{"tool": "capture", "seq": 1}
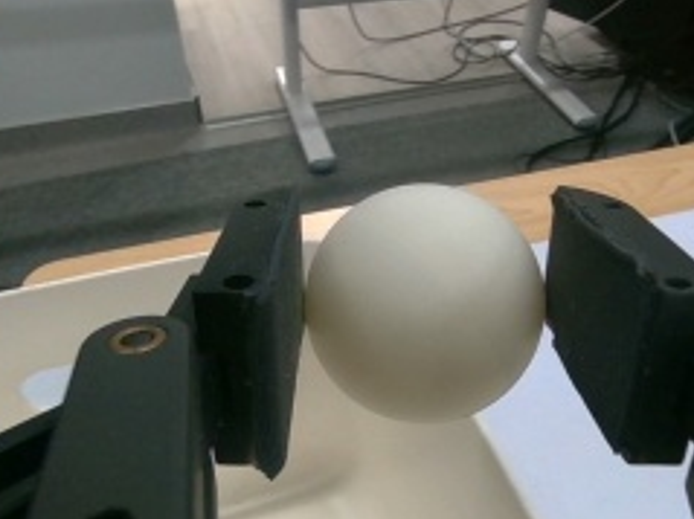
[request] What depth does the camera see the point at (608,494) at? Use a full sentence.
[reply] The distance from the camera to the point at (608,494) comes out to 30.1 centimeters.
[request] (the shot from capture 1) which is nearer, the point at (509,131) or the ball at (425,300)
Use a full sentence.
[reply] Between the point at (509,131) and the ball at (425,300), the one closer to the camera is the ball at (425,300).
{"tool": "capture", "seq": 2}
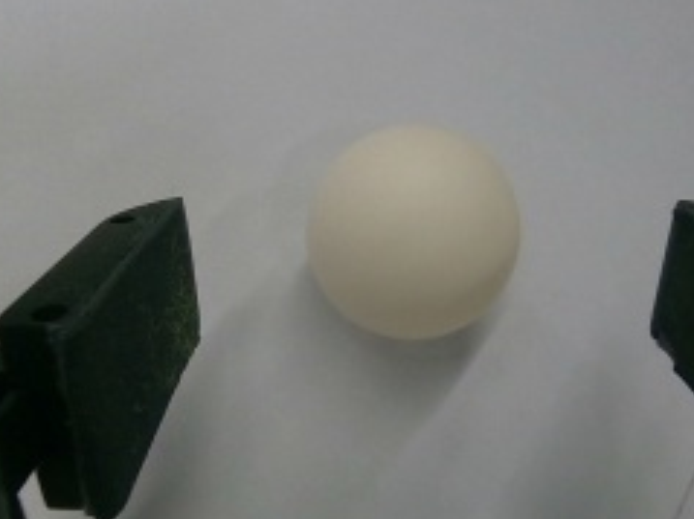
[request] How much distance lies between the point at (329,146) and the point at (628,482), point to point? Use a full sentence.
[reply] The point at (329,146) and the point at (628,482) sit about 9.9 centimeters from each other.
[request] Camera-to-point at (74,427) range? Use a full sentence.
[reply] The distance from the camera to the point at (74,427) comes out to 7.4 centimeters.
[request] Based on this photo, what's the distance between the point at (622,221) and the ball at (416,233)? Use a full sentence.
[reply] From the point at (622,221) to the ball at (416,233) it is 7.9 centimeters.
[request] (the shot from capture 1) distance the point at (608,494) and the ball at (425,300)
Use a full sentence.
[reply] Taking depth into account, the point at (608,494) and the ball at (425,300) are 25.9 centimeters apart.
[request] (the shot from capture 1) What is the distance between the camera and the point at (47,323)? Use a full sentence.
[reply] The range from the camera to the point at (47,323) is 21.1 centimeters.
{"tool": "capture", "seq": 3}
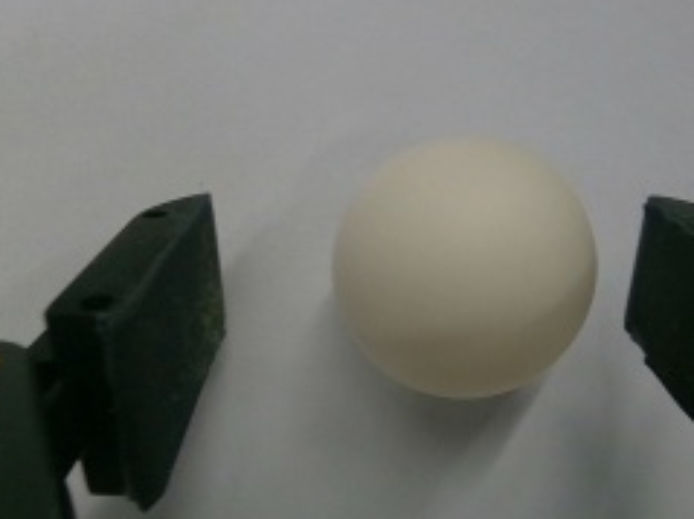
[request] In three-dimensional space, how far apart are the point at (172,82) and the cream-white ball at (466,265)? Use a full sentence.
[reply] The estimated distance from the cream-white ball at (466,265) to the point at (172,82) is 7.8 centimeters.
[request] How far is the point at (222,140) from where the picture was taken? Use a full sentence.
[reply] The estimated depth of the point at (222,140) from the camera is 12.4 centimeters.
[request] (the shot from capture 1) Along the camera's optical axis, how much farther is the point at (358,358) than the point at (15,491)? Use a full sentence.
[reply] Seen from the camera, the point at (358,358) lies further off than the point at (15,491) by about 3.3 centimeters.
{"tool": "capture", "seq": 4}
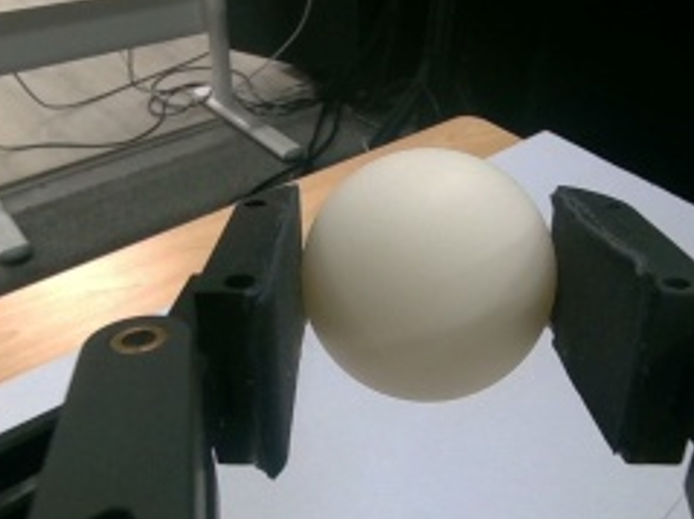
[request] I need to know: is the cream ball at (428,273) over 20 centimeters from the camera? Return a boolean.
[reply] False
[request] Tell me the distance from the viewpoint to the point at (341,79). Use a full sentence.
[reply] Judging by eye, the point at (341,79) is 208.7 centimeters from the camera.
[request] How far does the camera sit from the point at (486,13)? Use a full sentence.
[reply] The point at (486,13) lies at roughly 155.2 centimeters from the camera.
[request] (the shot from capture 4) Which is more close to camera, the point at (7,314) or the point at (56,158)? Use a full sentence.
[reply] In the comparison between the point at (7,314) and the point at (56,158), the closer to the camera is the point at (7,314).
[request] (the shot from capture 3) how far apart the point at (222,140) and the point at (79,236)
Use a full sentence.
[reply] Taking depth into account, the point at (222,140) and the point at (79,236) are 3.2 centimeters apart.
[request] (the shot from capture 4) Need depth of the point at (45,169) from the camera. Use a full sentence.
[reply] The camera is separated from the point at (45,169) by 186.8 centimeters.
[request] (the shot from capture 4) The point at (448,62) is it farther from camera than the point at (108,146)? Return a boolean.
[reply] False
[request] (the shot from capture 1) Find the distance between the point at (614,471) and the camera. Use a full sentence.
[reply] The point at (614,471) appears at a camera distance of 31.0 centimeters.
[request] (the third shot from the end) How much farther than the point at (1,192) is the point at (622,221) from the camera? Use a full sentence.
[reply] The depth offset of the point at (622,221) relative to the point at (1,192) is 2.4 centimeters.
